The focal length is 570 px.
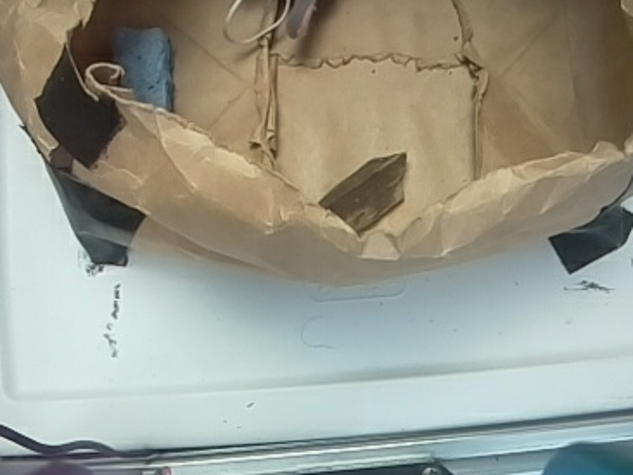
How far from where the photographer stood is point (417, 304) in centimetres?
28.1

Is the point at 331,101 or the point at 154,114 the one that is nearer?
the point at 154,114

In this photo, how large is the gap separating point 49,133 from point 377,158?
0.162 metres

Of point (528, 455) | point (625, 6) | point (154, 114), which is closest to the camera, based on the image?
point (154, 114)

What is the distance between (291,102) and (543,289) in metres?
0.158

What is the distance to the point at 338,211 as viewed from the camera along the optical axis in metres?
0.283

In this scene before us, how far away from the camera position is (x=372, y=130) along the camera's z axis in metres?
0.300

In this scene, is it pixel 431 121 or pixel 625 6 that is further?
pixel 431 121

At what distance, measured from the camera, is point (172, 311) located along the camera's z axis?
282mm

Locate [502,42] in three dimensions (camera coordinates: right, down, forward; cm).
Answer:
(9.6, -10.1, 30.4)

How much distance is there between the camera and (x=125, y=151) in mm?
172

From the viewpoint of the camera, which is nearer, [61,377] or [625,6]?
[625,6]

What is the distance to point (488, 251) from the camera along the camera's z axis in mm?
171

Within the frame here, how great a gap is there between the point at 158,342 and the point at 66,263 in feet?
0.207

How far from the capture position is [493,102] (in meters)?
0.295

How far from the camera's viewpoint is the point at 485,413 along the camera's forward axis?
0.890ft

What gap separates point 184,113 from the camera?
29.8 centimetres

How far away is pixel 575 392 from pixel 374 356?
100 mm

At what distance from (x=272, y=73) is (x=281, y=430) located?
0.181m

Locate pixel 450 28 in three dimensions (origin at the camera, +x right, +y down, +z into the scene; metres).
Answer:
(0.070, -0.109, 0.307)

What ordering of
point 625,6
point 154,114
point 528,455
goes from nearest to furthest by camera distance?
point 154,114, point 625,6, point 528,455

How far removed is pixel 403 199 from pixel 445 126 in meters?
0.044

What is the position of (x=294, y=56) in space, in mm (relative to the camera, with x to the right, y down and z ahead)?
(-11, -94, 304)
